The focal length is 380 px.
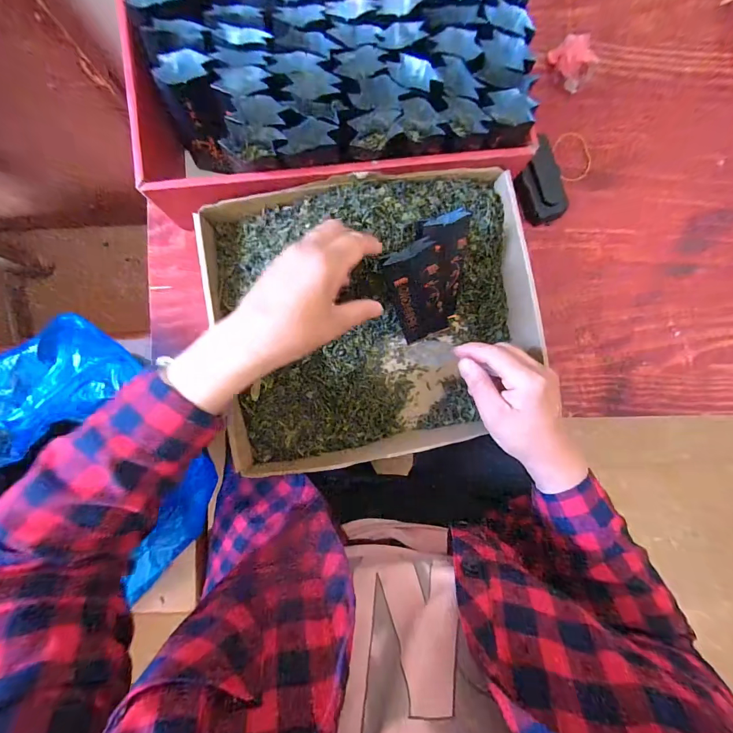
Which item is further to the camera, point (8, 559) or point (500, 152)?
point (500, 152)

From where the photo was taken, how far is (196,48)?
1.128ft

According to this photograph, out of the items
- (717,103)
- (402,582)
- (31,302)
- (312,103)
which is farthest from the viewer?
(31,302)

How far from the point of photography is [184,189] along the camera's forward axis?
37.4cm

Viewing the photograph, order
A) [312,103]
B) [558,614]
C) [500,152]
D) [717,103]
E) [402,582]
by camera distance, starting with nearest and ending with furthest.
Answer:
[558,614], [402,582], [312,103], [500,152], [717,103]

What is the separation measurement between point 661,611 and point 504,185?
0.42 metres

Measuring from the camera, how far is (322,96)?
332mm

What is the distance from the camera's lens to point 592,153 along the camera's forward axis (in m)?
0.48

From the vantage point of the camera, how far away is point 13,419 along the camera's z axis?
1.074 feet

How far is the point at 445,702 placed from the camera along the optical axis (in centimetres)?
21.1

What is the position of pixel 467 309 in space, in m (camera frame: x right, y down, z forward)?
(0.122, -0.069, 0.453)

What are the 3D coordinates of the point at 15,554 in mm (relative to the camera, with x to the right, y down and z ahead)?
(-212, 114, 228)

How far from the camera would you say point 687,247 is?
0.48 m

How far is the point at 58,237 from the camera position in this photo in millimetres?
1045

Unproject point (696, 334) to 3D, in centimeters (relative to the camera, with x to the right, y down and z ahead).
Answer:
(42.6, -4.1, 48.7)

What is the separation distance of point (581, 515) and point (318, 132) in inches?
16.21

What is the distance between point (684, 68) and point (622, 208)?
0.814ft

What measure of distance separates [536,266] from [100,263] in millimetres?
1214

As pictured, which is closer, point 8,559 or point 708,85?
point 8,559

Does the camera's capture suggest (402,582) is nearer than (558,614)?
No

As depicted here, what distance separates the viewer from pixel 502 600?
0.859 feet

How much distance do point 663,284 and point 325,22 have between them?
486mm

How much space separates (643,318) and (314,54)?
0.48 metres
